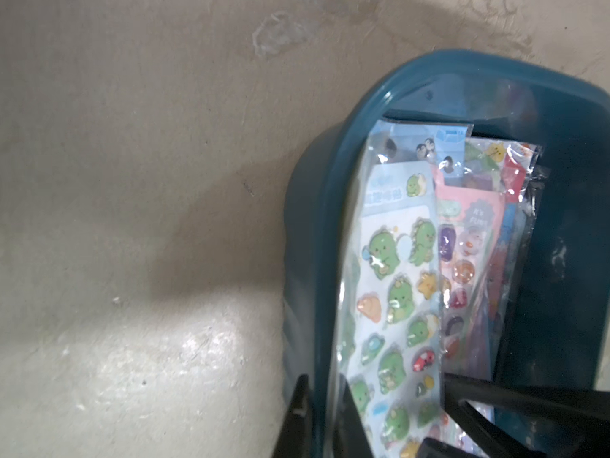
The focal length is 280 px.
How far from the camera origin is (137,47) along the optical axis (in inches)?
4.15

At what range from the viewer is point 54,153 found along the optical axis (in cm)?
10.2

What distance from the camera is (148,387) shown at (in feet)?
0.412

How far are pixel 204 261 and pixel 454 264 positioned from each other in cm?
12.4

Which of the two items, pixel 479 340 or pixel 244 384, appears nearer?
pixel 244 384

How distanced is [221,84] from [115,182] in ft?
0.175

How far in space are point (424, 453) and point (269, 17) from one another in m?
0.194

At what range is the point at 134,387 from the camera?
124 millimetres

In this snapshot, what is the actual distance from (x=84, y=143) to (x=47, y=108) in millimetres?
14

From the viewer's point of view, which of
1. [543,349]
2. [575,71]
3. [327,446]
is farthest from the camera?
[575,71]

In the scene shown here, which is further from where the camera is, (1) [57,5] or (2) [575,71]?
(2) [575,71]

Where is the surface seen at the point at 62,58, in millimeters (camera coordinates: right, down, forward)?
(-81, -53, 99)

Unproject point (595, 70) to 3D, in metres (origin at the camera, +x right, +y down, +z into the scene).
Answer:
(0.226, -0.115, 0.204)

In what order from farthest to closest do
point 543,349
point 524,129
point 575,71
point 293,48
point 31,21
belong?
point 575,71 → point 543,349 → point 524,129 → point 293,48 → point 31,21

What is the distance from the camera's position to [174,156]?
0.115 meters

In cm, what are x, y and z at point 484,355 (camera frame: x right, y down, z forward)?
(11.2, 7.3, 16.9)

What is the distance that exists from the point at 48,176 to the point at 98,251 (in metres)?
0.028

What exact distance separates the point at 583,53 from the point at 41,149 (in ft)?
1.064

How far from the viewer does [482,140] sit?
141mm

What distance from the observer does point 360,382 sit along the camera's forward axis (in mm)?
120

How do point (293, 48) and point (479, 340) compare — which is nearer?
point (293, 48)

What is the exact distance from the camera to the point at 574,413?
0.123m

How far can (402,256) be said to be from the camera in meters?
0.121
